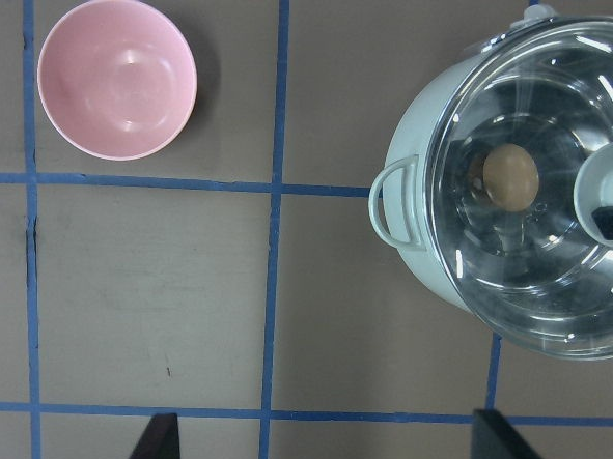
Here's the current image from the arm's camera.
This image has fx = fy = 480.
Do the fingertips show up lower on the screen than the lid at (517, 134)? Yes.
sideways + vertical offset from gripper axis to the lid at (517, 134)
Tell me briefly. It's 200 millimetres right and 134 millimetres up.
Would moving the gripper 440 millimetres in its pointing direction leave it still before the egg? No.
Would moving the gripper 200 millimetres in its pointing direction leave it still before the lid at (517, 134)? Yes.
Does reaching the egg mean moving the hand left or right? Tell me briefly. Easy: right.
